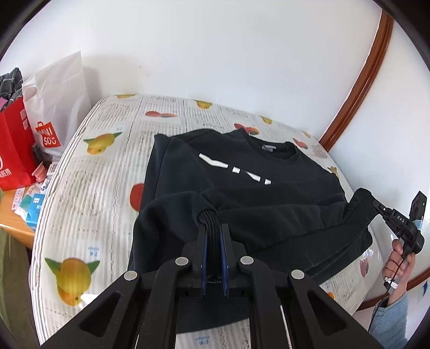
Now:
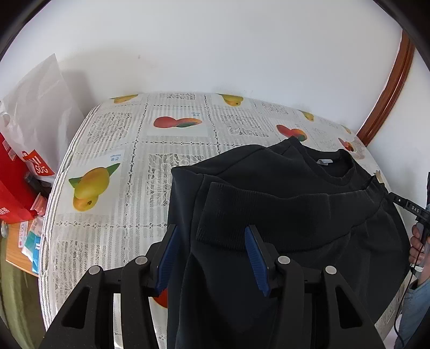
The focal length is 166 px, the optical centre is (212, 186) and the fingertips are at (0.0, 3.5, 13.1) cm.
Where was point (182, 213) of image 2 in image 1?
[157, 155]
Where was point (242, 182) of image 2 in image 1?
[197, 147]
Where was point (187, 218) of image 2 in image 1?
[160, 157]
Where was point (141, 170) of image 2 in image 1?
[135, 137]
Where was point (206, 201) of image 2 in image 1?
[173, 151]
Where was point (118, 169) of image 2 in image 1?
[121, 135]
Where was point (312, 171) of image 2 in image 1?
[253, 149]
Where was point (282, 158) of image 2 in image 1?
[228, 138]
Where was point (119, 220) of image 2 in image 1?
[117, 162]
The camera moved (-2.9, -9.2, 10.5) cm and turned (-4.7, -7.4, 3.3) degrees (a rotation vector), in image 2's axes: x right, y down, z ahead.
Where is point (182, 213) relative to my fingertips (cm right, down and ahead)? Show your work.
Match in image 1: (157, 155)
Lens distortion: small
Without the rotation = (157, 155) rotated by (4.7, 7.4, -3.3) degrees = (177, 145)
Parallax in y = 145 − 213 = -68 px
Pixels from centre = 145 − 186 = -41 px
Depth = (focal length × move down − pixels from centre × move ahead) ÷ parallax = (166 × (-9.2) − (-41) × 10.5) ÷ (-68) = (-1527.2 − (-430.5)) ÷ (-68) = -1096.7 ÷ (-68) = 16.1 cm
Right of the camera = (x − centre x) × depth ÷ focal length = (182 − 212) × 16.1 ÷ 166 = -2.9 cm
Down from the camera = (y − centre y) × depth ÷ focal length = (213 − 186) × 16.1 ÷ 166 = 2.6 cm
From the fingertips = (right, down, depth) − fingertips = (-2.9, 2.6, 16.1) − (0.0, 3.5, 13.1) = (-2.9, -0.9, 3.0) cm
Would closing now pinch that exact spot? no
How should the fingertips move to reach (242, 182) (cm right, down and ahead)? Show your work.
Match in image 1: (197, 147)
Lens distortion: small
Without the rotation = (197, 147) rotated by (4.7, 7.4, -3.3) degrees = (216, 133)
Parallax in y = 133 − 182 = -49 px
Pixels from centre = 133 − 186 = -53 px
Depth = (focal length × move down − pixels from centre × move ahead) ÷ parallax = (166 × (-9.2) − (-53) × 10.5) ÷ (-49) = (-1527.2 − (-556.5)) ÷ (-49) = -970.7 ÷ (-49) = 19.8 cm
Right of the camera = (x − centre x) × depth ÷ focal length = (242 − 212) × 19.8 ÷ 166 = 3.6 cm
Down from the camera = (y − centre y) × depth ÷ focal length = (182 − 186) × 19.8 ÷ 166 = -0.5 cm
From the fingertips = (right, down, depth) − fingertips = (3.6, -0.5, 19.8) − (0.0, 3.5, 13.1) = (3.6, -4.0, 6.7) cm
Would closing now pinch that exact spot? no
